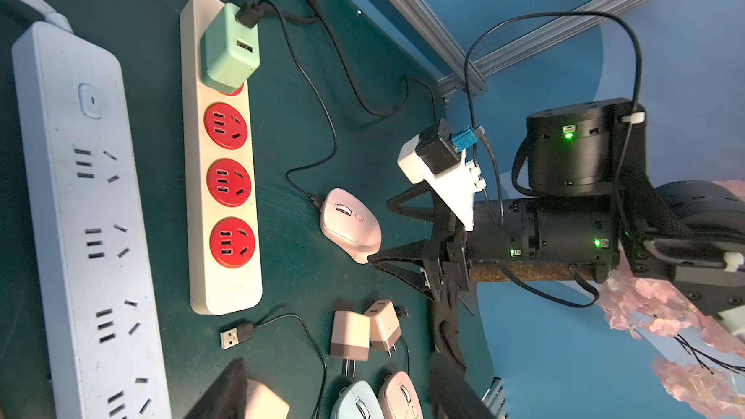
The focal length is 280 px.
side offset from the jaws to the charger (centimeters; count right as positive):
-7.4
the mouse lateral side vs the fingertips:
right
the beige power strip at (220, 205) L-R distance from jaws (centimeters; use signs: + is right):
-8.7
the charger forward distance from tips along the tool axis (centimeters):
15.0
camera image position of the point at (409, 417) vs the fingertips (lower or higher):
lower
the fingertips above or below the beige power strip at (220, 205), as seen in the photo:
below
